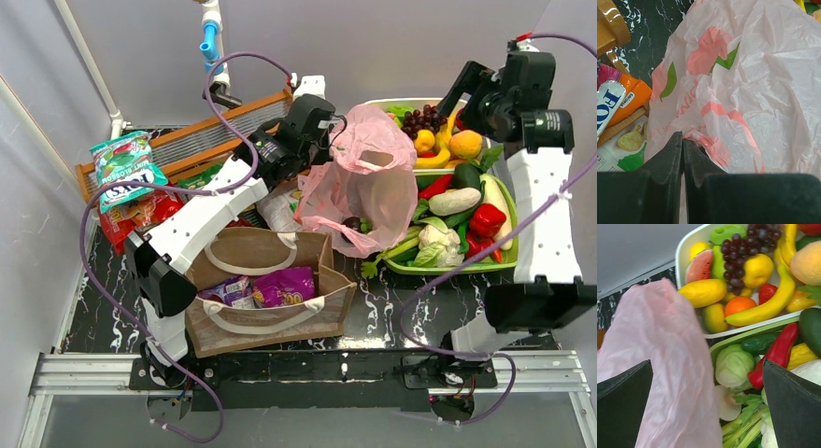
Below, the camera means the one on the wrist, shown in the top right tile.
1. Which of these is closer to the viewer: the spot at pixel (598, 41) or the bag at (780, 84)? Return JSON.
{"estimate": "spot at pixel (598, 41)"}
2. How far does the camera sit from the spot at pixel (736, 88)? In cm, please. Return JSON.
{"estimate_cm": 18.6}
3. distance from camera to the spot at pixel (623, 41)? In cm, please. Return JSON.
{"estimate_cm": 14.3}
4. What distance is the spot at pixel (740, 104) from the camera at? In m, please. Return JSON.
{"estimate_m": 0.181}
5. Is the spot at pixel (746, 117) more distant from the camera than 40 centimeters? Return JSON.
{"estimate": false}
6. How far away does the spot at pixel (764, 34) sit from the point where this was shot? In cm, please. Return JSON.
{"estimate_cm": 21.9}
